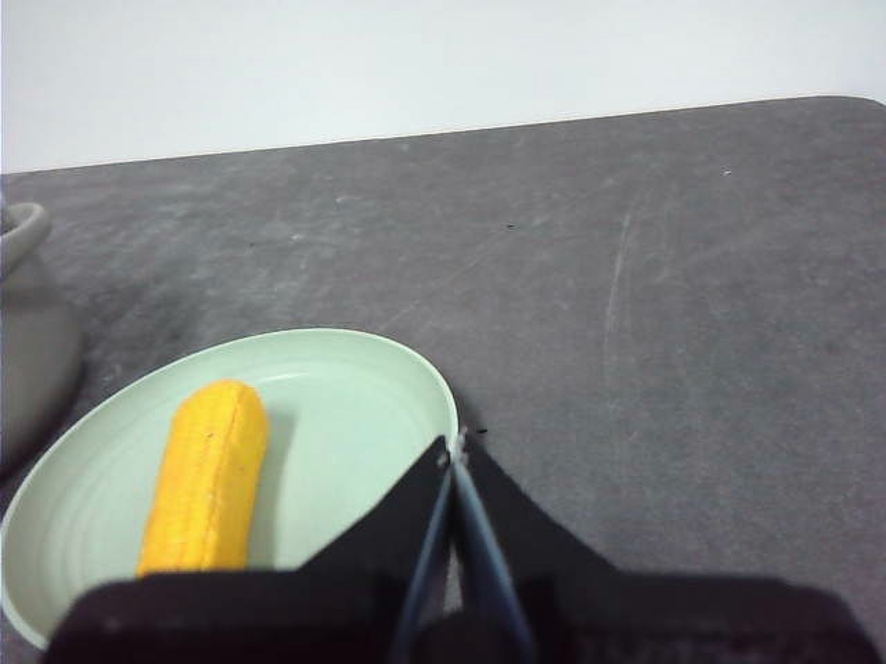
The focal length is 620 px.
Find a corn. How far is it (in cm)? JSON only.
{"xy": [204, 497], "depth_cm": 24.7}
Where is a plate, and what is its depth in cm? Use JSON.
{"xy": [357, 404], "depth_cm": 33.3}
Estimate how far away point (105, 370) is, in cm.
40.8
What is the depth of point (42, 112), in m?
0.807
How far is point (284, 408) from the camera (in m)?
0.342
